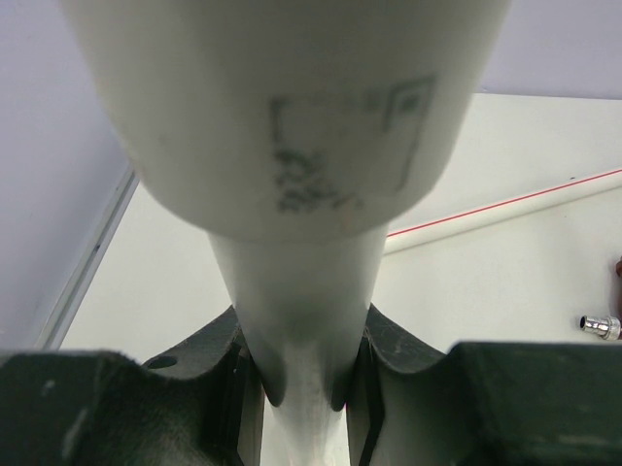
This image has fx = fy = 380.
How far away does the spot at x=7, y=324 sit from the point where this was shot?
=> I'd estimate 15.4 in.
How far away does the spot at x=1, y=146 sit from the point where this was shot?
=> I'd estimate 14.6 in.
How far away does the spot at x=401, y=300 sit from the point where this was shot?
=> I'd estimate 15.6 in.
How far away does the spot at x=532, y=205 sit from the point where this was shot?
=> I'd estimate 18.0 in.
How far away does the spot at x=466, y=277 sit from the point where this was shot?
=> I'd estimate 16.1 in.
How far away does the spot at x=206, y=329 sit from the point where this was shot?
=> I'd estimate 3.7 in.
